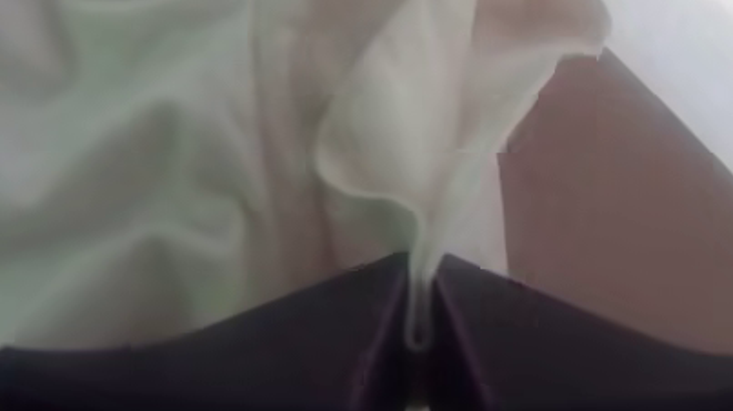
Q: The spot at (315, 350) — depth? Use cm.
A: 6.0 cm.
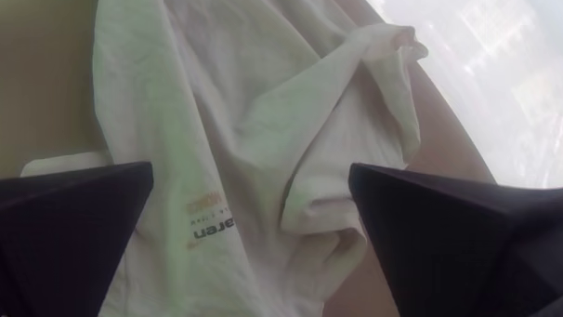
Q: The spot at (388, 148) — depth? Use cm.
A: 37.9 cm.
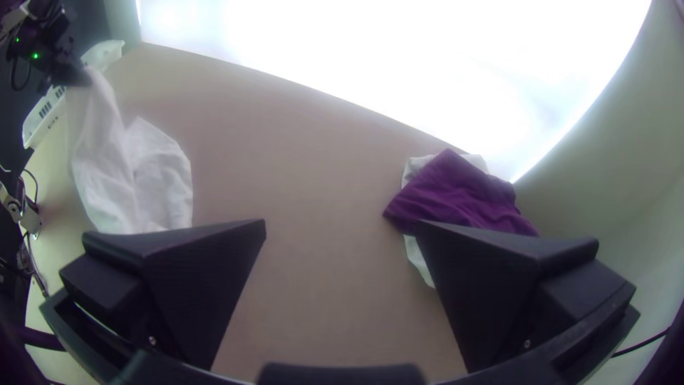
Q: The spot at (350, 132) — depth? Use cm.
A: 50.9 cm.
